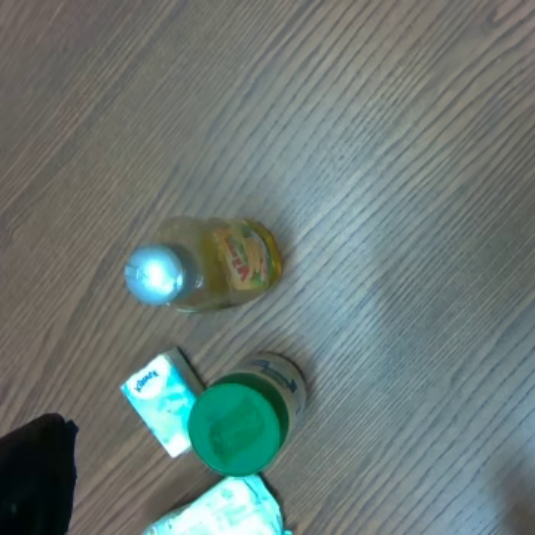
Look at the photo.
Find the true width of the jar lid at (235,430). Use meters.
Maybe 0.064 m.
How far does the camera sit from the jar lid at (235,430) in meters?
0.325 m, roughly.
